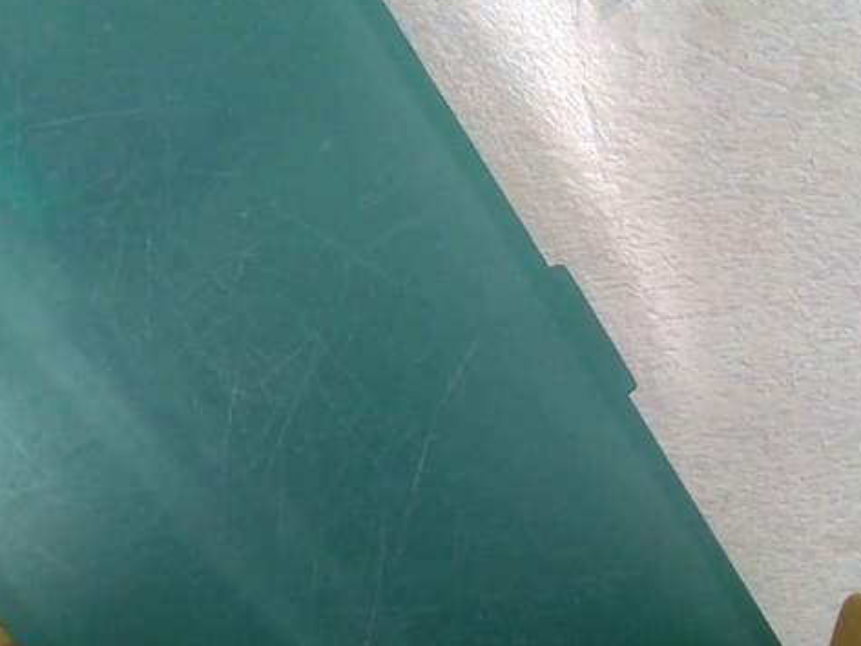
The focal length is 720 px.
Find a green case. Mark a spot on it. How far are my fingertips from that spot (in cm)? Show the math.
Where the fingertips would meet: at (466, 625), depth ≈ 9.4 cm
Green case: at (256, 415), depth ≈ 8.8 cm
Ahead = object depth − fingertip depth = 8.8 − 9.4 = -0.6 cm
Right of the fingertips ≈ -2.6 cm
Down from the fingertips ≈ -2.8 cm
Distance = √(ahead² + right² + down²) = √((-0.6)² + (-2.6)² + (-2.8)²) = 3.9 cm
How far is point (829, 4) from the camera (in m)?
0.116
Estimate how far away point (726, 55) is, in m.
0.113
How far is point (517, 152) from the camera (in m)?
0.107
